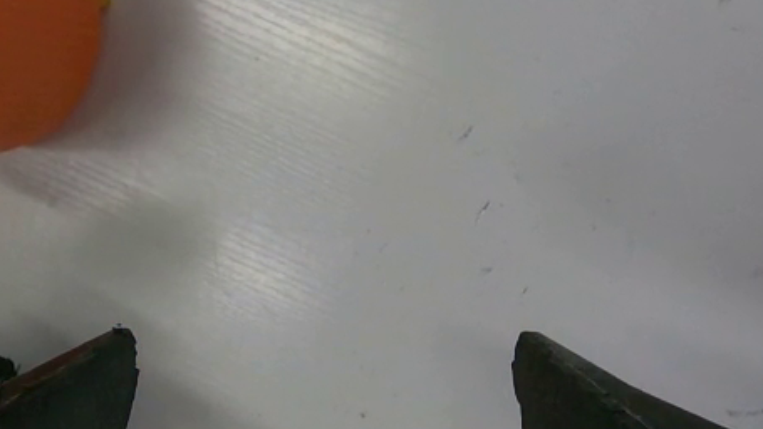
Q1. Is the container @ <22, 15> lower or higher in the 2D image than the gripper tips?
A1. higher

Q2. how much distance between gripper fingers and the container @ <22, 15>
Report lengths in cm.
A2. 21.6cm

